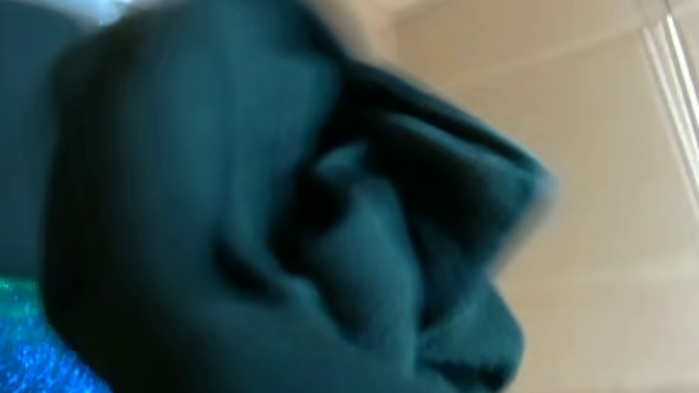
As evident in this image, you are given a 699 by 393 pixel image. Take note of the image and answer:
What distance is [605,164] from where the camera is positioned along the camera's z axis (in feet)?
2.941

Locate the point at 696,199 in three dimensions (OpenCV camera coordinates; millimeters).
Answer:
(512, 4, 837)

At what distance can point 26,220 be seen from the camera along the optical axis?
25.4 cm

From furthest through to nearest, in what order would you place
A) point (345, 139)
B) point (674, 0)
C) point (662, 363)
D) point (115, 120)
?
1. point (662, 363)
2. point (674, 0)
3. point (345, 139)
4. point (115, 120)

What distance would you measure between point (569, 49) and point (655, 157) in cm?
21.5

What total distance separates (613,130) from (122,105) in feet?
3.047

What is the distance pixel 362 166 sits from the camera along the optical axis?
10.4cm

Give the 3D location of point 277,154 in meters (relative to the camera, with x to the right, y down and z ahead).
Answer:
(-0.013, -0.007, 0.096)

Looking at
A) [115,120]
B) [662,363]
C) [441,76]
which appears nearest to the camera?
[115,120]

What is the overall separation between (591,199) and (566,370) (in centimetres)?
29.1

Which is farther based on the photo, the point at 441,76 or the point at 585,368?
the point at 441,76

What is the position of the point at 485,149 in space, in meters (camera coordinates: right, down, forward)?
(0.026, -0.009, 0.107)

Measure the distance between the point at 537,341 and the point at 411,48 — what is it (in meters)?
0.575

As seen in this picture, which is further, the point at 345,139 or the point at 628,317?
the point at 628,317

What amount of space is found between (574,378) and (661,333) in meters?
0.156

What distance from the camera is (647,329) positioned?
88.7 cm

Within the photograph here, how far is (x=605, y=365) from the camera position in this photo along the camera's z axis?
922 millimetres

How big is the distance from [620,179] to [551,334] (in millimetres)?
285

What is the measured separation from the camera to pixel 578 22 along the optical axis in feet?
2.925

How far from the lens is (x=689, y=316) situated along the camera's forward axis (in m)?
0.857

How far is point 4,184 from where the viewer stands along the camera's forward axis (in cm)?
24.5

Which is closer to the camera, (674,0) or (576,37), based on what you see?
(674,0)

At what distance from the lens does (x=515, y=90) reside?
957 mm
